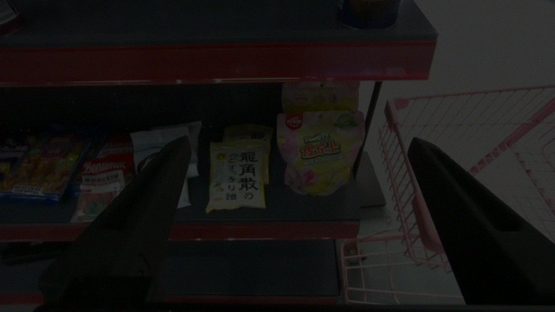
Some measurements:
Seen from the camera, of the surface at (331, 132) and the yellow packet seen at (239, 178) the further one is the yellow packet seen at (239, 178).
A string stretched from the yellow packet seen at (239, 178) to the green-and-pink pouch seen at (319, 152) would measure 0.202 m.
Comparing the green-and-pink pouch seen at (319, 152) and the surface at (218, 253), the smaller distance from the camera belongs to the green-and-pink pouch seen at (319, 152).
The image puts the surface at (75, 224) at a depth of 0.614 m.
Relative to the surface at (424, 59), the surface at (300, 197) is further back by 0.361 m.
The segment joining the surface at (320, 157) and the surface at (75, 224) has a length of 0.550 m.
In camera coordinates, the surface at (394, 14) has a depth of 0.290 m.
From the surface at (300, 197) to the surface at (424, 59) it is 0.425 m.
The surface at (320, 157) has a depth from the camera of 0.588 m.
